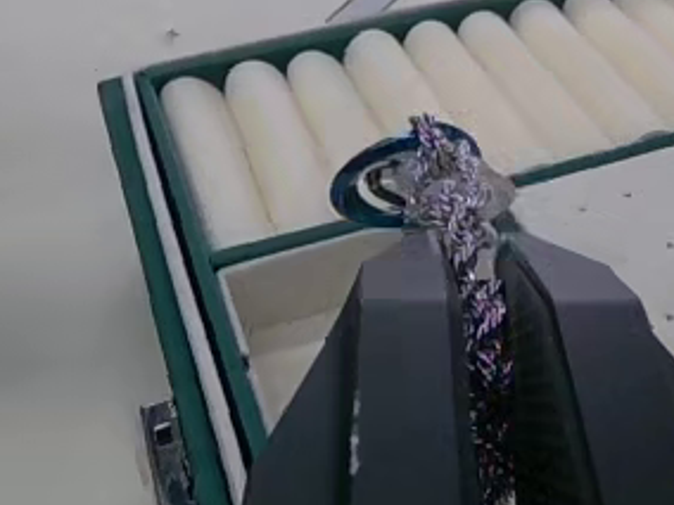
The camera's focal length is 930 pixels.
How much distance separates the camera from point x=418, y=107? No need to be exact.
201 millimeters
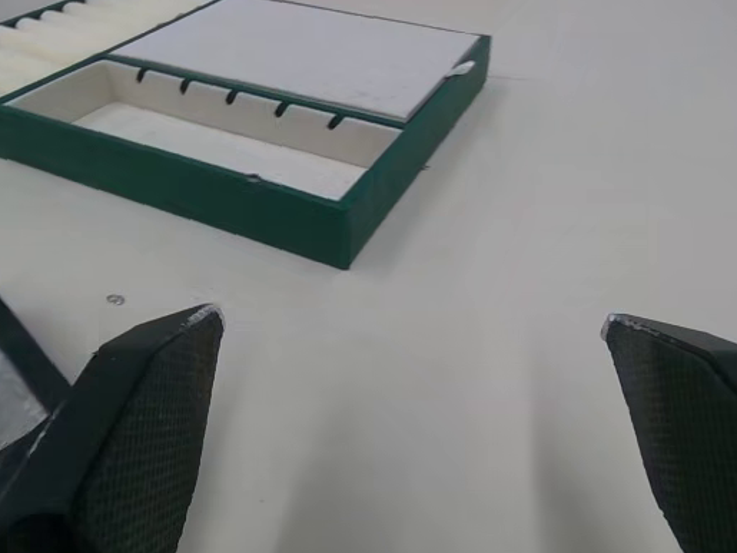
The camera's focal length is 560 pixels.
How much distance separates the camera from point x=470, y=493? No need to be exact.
121 millimeters
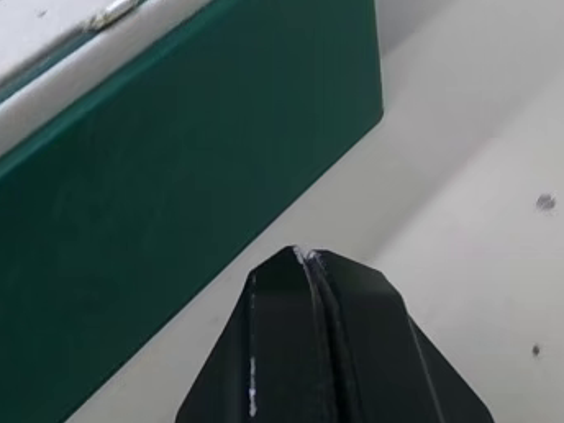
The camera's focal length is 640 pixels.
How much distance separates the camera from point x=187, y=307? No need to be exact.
140 millimeters
